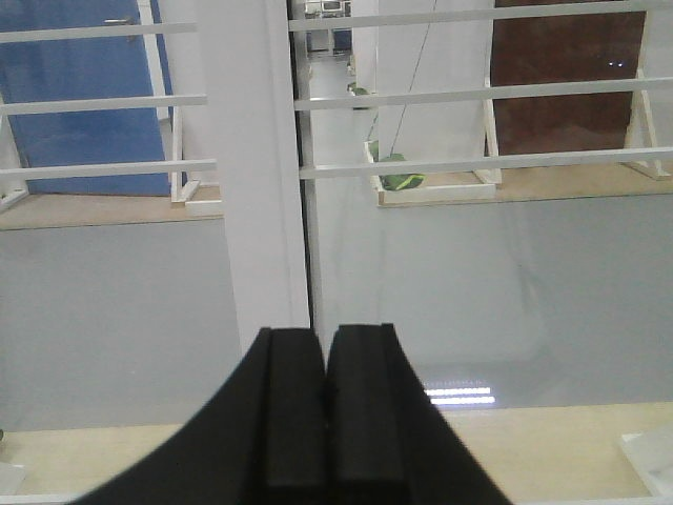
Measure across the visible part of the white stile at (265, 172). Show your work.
Actual size ≈ 7.7 cm
Opposite edges: (219, 176), (297, 170)
Size in the image = √((297 - 219)² + (176 - 170)²) = 78 px
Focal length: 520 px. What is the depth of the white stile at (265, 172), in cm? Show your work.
Distance = focal length · actual size / size in the image = 520 · 7.7 / 78 = 51.3 cm
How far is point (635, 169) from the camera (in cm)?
50.6
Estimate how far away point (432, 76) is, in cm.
47.5
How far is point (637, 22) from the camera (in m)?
0.460
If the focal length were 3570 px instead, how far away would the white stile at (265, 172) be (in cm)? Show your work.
Distance = focal length · actual size / size in the image = 3570 · 7.7 / 78 = 352.4 cm
